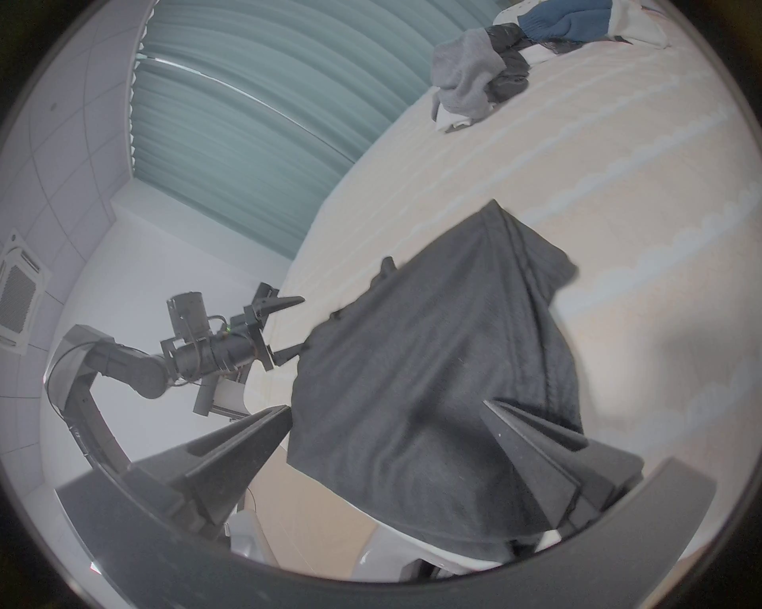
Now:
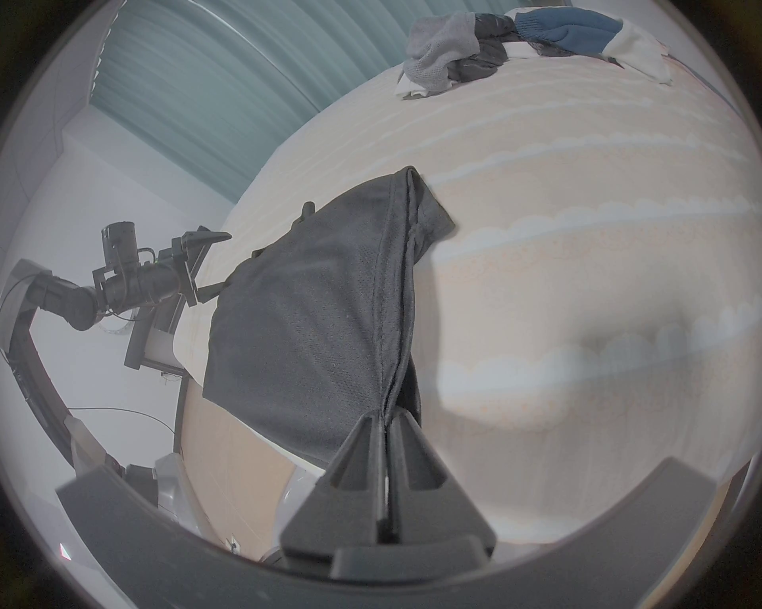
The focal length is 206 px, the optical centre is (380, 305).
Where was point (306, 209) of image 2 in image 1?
[386, 265]
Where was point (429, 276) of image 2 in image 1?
[567, 334]
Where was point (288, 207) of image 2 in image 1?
[355, 261]
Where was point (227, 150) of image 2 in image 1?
[276, 212]
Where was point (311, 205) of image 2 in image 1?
[390, 260]
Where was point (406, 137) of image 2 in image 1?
[472, 172]
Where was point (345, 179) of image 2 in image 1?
[416, 226]
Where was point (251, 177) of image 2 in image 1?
[302, 234]
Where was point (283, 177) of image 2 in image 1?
[340, 231]
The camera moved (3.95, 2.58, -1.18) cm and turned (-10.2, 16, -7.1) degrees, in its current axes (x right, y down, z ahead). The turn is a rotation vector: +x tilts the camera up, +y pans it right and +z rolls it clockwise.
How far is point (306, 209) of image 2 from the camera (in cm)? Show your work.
In image 1: (386, 265)
Lens distortion: too large to triangulate
Depth ≈ 21.9 cm
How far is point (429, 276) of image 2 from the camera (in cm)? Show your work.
In image 1: (567, 334)
Lens distortion: too large to triangulate
Depth ≈ 12.2 cm
